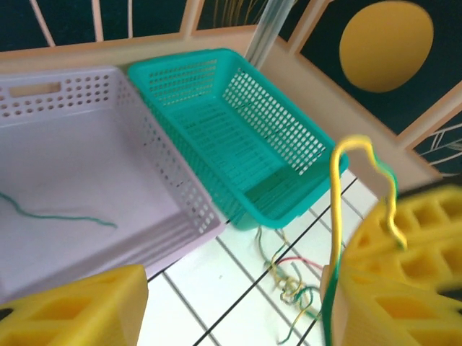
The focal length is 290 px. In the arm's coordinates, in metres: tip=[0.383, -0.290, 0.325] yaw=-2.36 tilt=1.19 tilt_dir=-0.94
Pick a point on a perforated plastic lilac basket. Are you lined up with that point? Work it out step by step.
Perforated plastic lilac basket: pixel (85, 151)
Where the gripper would land if it went straight down: below the picture
Error right in the picture ~ -0.138 m
Error up in the picture ~ 0.288 m
Picture right, in the arm's axes = (cos(yaw), sin(yaw)) = (cos(-2.36), sin(-2.36)) = (-0.710, -0.704)
Picture up, in the arm's axes = (-sin(yaw), cos(yaw)) = (0.704, -0.710)
Move = error right * picture right + error up * picture up = -0.138 * (-0.710, -0.704) + 0.288 * (0.704, -0.710) = (0.301, -0.107) m
Target = tip + move = (0.383, -0.290) + (0.301, -0.107) = (0.684, -0.397) m
Distance to move = sqrt(0.301**2 + (-0.107)**2) = 0.319 m
Lined up (within 0.02 m)? 0.319 >= 0.02, so no
